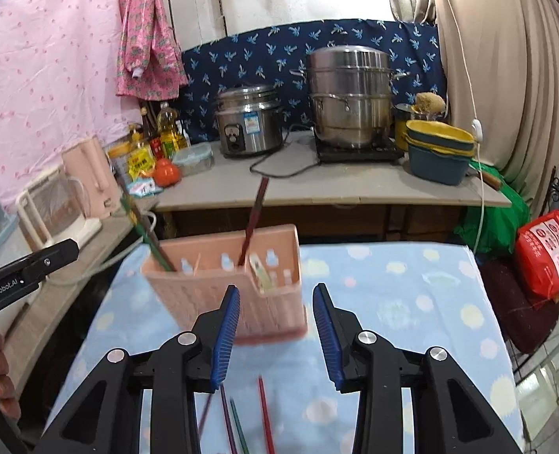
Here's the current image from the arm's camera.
How far away from the viewer does point x=433, y=221 sit?
a. 16 cm b. 7 cm c. 69 cm d. 33 cm
Answer: c.
distance from point x=221, y=355 to point x=309, y=357?
a. 25 cm b. 85 cm c. 47 cm
Answer: a.
What's the depth of point x=380, y=320 in this frame?
a. 44 cm b. 88 cm c. 63 cm d. 31 cm
Answer: d.
